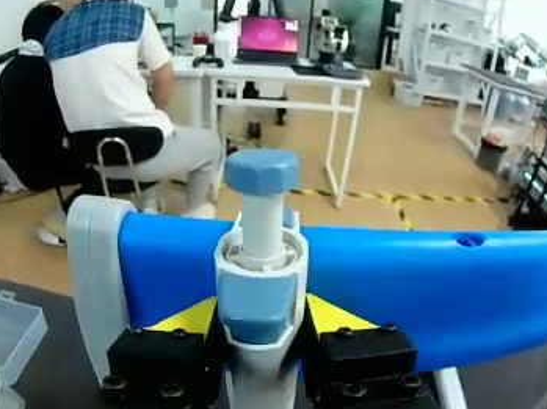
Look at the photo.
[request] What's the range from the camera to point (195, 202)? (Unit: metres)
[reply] About 1.59 meters.
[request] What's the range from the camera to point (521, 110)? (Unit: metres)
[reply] About 3.59 meters.
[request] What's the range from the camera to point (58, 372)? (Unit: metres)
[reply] About 0.28 meters.
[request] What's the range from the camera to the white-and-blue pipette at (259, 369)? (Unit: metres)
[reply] About 0.10 meters.
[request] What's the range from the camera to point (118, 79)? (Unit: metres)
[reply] About 0.86 meters.
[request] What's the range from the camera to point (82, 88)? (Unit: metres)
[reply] About 0.84 meters.
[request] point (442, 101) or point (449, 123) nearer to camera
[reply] Point (449, 123).
